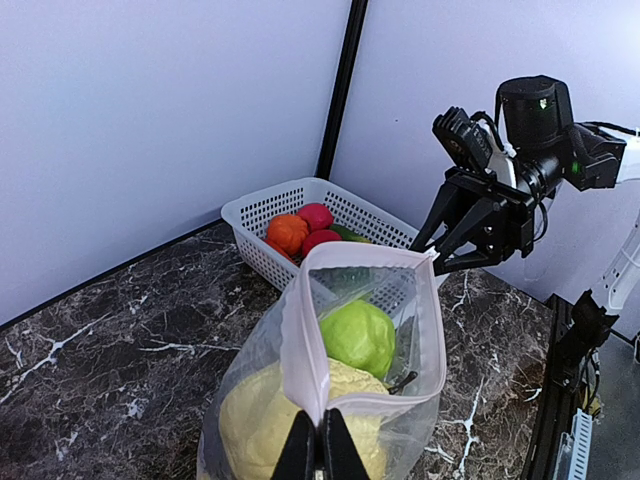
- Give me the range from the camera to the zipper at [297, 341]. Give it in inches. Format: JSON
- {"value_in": 4.1}
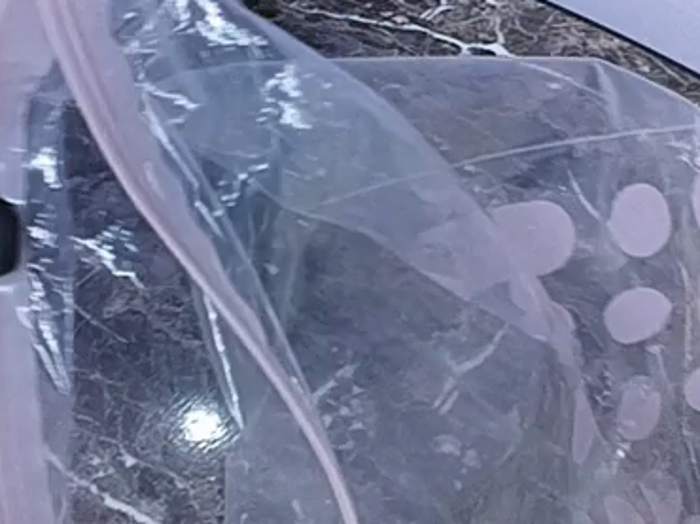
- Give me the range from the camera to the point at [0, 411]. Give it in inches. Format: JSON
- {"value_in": 5.5}
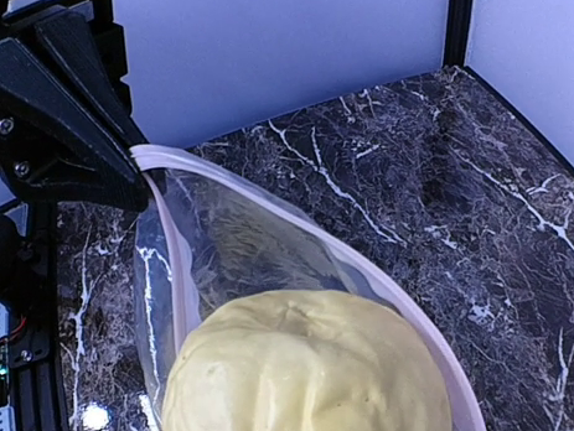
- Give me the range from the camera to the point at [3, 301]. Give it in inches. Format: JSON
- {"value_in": 17.0}
